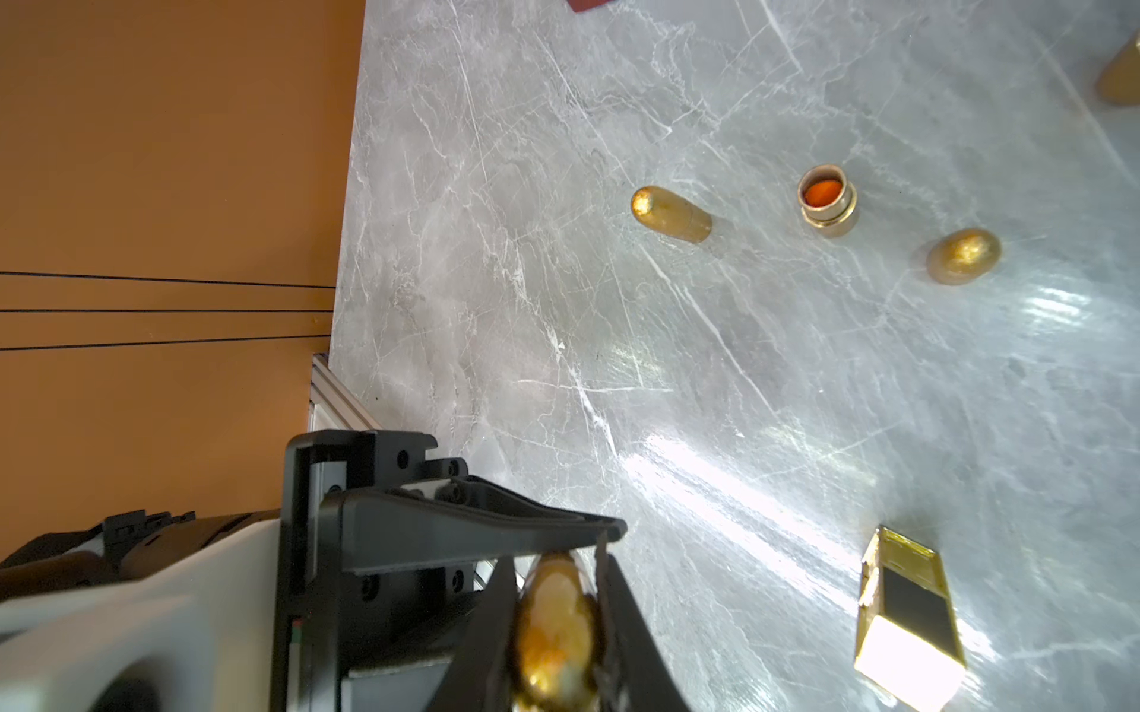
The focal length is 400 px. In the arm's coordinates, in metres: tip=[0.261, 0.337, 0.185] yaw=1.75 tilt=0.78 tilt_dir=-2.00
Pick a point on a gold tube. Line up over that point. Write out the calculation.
Gold tube: pixel (667, 213)
Where the gripper would land: (750, 433)
Offset right in the image ≈ -0.024 m
Offset up in the image ≈ 0.106 m
Image right, in the arm's axes = (cos(yaw), sin(yaw)) = (cos(1.75), sin(1.75)) = (-0.178, 0.984)
Image up, in the arm's axes = (-sin(yaw), cos(yaw)) = (-0.984, -0.178)
Move = offset right × image right + offset up × image up = -0.024 × (-0.178, 0.984) + 0.106 × (-0.984, -0.178) = (-0.100, -0.042) m
Target = tip + move = (0.261, 0.337) + (-0.100, -0.042) = (0.161, 0.295) m
Distance to move = √((-0.100)² + (-0.042)²) = 0.108 m
Lined up before moving (within 0.02 m)? 0.108 ≥ 0.02, so no
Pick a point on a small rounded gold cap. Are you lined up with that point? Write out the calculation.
Small rounded gold cap: pixel (968, 253)
Where the gripper would land: (750, 433)
Offset right in the image ≈ 0.080 m
Offset up in the image ≈ 0.081 m
Image right, in the arm's axes = (cos(yaw), sin(yaw)) = (cos(1.75), sin(1.75)) = (-0.178, 0.984)
Image up, in the arm's axes = (-sin(yaw), cos(yaw)) = (-0.984, -0.178)
Move = offset right × image right + offset up × image up = 0.080 × (-0.178, 0.984) + 0.081 × (-0.984, -0.178) = (-0.094, 0.064) m
Target = tip + move = (0.261, 0.337) + (-0.094, 0.064) = (0.167, 0.401) m
Distance to move = √((-0.094)² + 0.064²) = 0.114 m
Lined up (within 0.02 m)? 0.114 ≥ 0.02, so no
